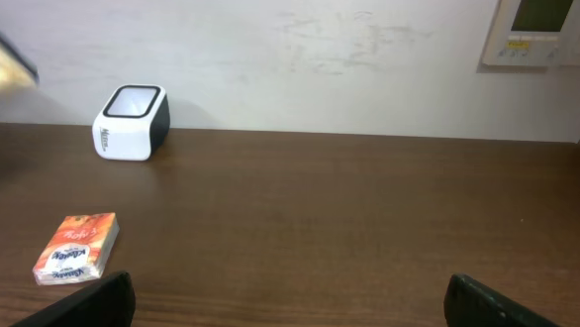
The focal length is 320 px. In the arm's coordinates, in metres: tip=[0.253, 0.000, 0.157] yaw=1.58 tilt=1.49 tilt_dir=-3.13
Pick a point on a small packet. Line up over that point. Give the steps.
Small packet: pixel (71, 261)
Spot straight below the gripper: below the image
Gap right in the image ≈ -0.192 m
Gap up in the image ≈ 0.142 m
Image right, in the arm's axes = (cos(yaw), sin(yaw)) = (cos(1.58), sin(1.58)) = (-0.009, 1.000)
Image up, in the arm's axes = (-sin(yaw), cos(yaw)) = (-1.000, -0.009)
Move = gap right × image right + gap up × image up = -0.192 × (-0.009, 1.000) + 0.142 × (-1.000, -0.009) = (-0.140, -0.193) m
Goal = tip + move = (0.253, 0.000) + (-0.140, -0.193) = (0.113, -0.193) m
Distance to move = √((-0.140)² + (-0.193)²) = 0.238 m
Lined up to begin with (within 0.02 m)? 0.238 ≥ 0.02, so no
